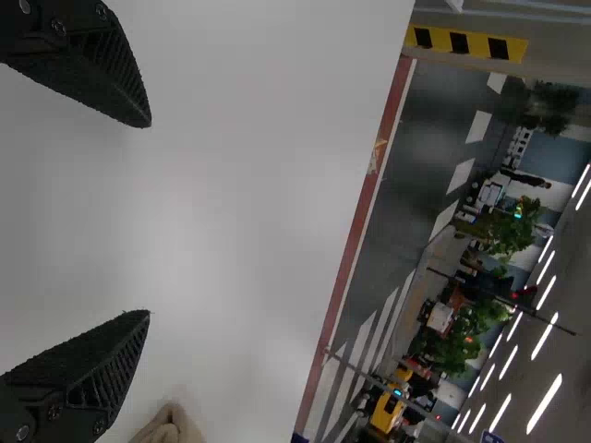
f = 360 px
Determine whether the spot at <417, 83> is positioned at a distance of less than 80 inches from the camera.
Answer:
no
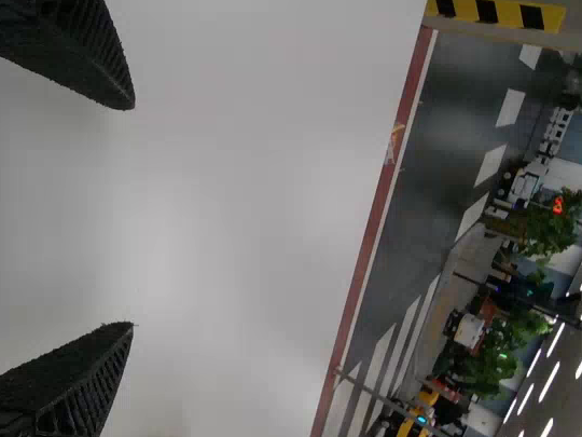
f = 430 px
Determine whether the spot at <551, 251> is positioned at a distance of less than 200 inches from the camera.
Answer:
no
